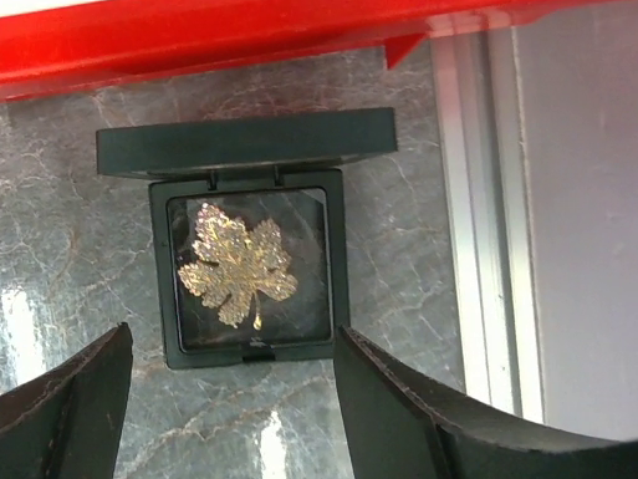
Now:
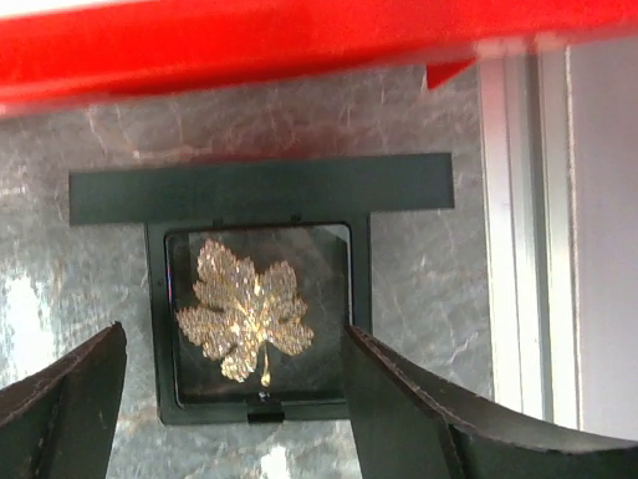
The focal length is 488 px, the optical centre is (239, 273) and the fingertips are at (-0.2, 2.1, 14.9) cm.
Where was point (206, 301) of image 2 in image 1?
[204, 257]
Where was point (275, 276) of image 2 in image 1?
[263, 232]
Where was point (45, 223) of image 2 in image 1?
[61, 197]
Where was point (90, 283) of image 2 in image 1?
[102, 248]
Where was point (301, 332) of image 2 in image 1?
[287, 280]
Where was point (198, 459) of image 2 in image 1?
[201, 402]
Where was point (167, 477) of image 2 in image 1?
[174, 419]
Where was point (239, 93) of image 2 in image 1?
[226, 78]
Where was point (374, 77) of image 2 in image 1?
[342, 61]
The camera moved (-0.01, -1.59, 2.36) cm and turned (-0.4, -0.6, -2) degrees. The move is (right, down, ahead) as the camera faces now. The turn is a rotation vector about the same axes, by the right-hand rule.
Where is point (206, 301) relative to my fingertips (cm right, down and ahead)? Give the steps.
Match in image 1: (204, 257)
Lens distortion: small
Corrected for the turn = (204, 257) rotated by (0.4, 0.6, 2) degrees = (210, 252)
Parallax in y = 252 − 301 = -49 px
Pixels from centre = 252 − 273 = -21 px
Depth = (focal length × move down − pixels from centre × move ahead) ÷ parallax = (488 × (-1.59) − (-21) × 2.36) ÷ (-49) = (-775.92 − (-49.56)) ÷ (-49) = -726.36 ÷ (-49) = 14.8 cm
Right of the camera = (x − centre x) × depth ÷ focal length = (206 − 239) × 14.8 ÷ 488 = -1.0 cm
Down from the camera = (y − centre y) × depth ÷ focal length = (301 − 273) × 14.8 ÷ 488 = 0.8 cm
From the fingertips = (right, down, depth) − fingertips = (-1.0, 0.8, 14.8) − (-0.2, 2.1, 14.9) = (-0.8, -1.3, -0.1) cm
Between the fingers? maybe
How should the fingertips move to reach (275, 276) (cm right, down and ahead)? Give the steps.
Match in image 1: (263, 232)
Lens distortion: small
Corrected for the turn = (263, 232) rotated by (0.4, 0.6, 2) degrees = (270, 229)
Parallax in y = 229 − 276 = -47 px
Pixels from centre = 229 − 273 = -44 px
Depth = (focal length × move down − pixels from centre × move ahead) ÷ parallax = (488 × (-1.59) − (-44) × 2.36) ÷ (-47) = (-775.92 − (-103.84)) ÷ (-47) = -672.08 ÷ (-47) = 14.3 cm
Right of the camera = (x − centre x) × depth ÷ focal length = (275 − 239) × 14.3 ÷ 488 = 1.1 cm
Down from the camera = (y − centre y) × depth ÷ focal length = (276 − 273) × 14.3 ÷ 488 = 0.1 cm
From the fingertips = (right, down, depth) − fingertips = (1.1, 0.1, 14.3) − (-0.2, 2.1, 14.9) = (1.3, -2.0, -0.6) cm
Between the fingers? maybe
